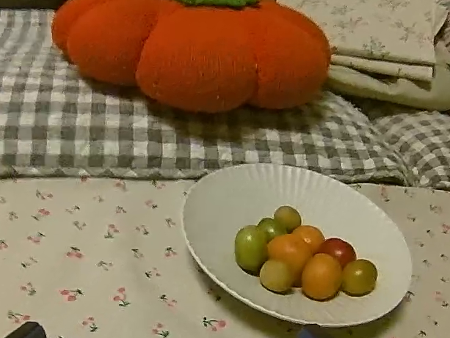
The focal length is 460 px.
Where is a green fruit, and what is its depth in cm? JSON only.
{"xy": [250, 240], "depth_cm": 38.4}
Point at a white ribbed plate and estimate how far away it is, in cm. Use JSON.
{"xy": [230, 199], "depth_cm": 43.8}
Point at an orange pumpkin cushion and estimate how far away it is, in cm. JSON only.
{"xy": [199, 47], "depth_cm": 45.5}
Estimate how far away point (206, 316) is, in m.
0.355
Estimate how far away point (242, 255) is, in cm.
38.1
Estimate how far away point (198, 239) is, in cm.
37.7
